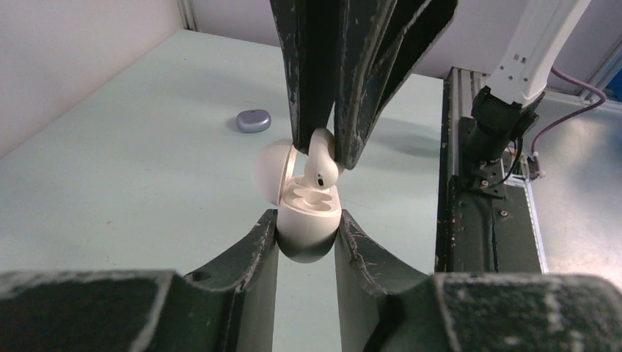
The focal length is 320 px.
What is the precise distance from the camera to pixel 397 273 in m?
0.075

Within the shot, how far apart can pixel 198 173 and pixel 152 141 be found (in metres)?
0.122

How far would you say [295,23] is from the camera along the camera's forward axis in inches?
4.04

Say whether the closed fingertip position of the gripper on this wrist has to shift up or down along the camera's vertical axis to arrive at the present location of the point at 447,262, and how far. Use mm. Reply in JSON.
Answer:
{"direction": "down", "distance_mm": 102}

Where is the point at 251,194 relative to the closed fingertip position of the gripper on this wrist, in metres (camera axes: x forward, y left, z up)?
(0.345, 0.094, -0.010)

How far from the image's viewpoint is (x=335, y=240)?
5.01 inches

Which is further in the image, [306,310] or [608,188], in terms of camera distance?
[608,188]

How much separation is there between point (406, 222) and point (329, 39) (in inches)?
15.84

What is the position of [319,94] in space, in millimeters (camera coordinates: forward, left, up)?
(123, -2, 32)

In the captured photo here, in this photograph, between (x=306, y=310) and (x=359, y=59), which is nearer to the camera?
(x=359, y=59)

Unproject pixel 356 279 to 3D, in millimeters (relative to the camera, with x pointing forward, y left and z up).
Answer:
(76, -10, -25)

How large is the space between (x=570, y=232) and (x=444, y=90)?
39.8 centimetres

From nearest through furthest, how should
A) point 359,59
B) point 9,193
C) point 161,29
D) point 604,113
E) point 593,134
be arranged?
point 359,59
point 9,193
point 593,134
point 604,113
point 161,29

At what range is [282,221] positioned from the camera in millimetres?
114

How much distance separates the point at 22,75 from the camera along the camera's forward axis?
52.8 cm

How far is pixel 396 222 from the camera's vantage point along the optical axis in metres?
0.474

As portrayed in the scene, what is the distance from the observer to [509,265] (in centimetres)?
42.6

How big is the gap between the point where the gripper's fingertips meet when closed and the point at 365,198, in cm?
36.3

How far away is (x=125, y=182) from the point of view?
499 millimetres

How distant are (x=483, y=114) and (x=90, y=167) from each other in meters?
0.639

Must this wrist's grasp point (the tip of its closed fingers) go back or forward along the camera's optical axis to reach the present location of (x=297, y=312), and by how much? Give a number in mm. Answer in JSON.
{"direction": "forward", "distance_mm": 230}

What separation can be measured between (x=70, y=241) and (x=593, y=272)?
0.719m

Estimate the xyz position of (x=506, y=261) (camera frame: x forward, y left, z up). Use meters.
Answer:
(0.431, -0.266, -0.117)

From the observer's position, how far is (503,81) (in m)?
0.448

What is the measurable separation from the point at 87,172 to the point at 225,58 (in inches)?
16.28

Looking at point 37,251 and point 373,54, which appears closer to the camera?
point 373,54

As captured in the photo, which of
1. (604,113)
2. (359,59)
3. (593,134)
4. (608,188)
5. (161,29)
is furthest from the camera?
(161,29)
